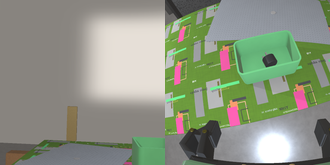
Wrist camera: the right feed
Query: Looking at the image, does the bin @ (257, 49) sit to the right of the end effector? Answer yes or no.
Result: no
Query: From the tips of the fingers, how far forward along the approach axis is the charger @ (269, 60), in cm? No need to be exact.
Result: 30 cm in the pointing direction.
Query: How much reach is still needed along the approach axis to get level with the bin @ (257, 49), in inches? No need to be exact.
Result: Around 14 in forward.
